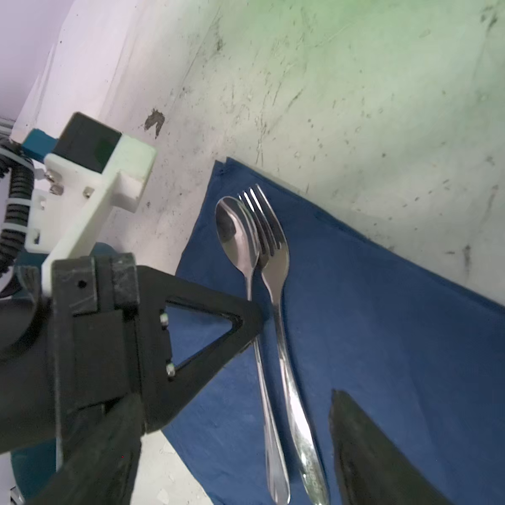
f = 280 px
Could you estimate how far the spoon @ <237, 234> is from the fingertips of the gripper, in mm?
Around 105 millimeters
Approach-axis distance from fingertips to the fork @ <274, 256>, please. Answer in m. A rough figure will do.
Around 0.09 meters
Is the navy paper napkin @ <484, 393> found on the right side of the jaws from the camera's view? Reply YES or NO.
YES
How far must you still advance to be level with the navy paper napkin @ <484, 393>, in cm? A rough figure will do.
Around 1 centimeter
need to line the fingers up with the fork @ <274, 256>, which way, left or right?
Right
